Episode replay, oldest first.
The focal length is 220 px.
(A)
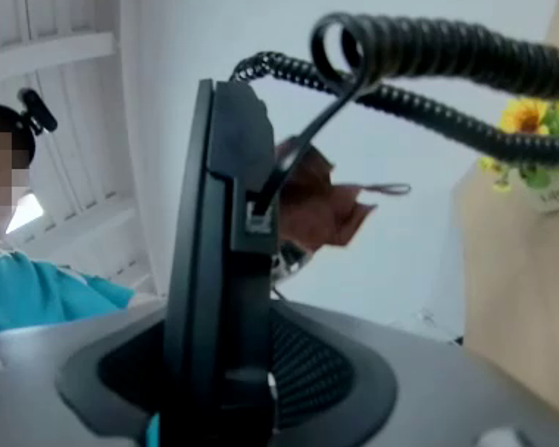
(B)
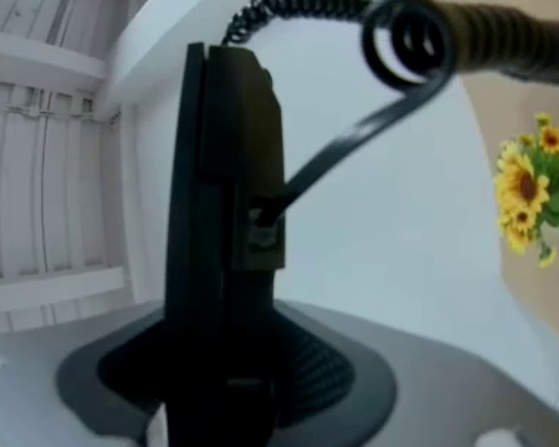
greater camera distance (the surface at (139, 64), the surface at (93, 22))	surface at (93, 22)
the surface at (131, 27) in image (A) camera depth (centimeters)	83
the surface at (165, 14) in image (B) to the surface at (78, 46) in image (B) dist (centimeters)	140
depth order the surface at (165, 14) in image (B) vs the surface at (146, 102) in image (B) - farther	surface at (146, 102) in image (B)
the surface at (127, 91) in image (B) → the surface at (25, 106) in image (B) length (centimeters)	87
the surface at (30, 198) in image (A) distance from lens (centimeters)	77
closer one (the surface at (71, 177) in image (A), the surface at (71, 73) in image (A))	surface at (71, 73) in image (A)
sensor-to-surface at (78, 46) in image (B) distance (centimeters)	114
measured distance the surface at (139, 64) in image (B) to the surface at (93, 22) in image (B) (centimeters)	158
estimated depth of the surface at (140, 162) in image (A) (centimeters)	158
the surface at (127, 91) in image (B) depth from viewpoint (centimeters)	115
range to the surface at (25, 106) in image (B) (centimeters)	82
